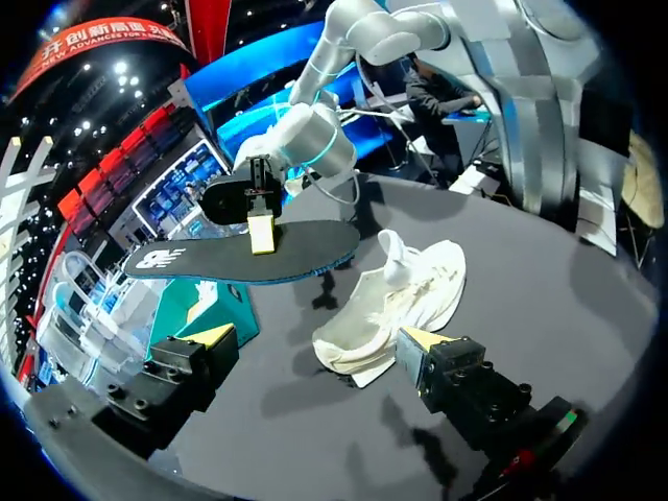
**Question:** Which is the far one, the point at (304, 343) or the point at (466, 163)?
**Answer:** the point at (466, 163)

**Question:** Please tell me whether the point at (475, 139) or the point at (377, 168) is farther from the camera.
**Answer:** the point at (377, 168)

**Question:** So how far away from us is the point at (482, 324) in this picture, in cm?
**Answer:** around 26.1 cm

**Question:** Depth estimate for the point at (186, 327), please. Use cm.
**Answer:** around 38.1 cm

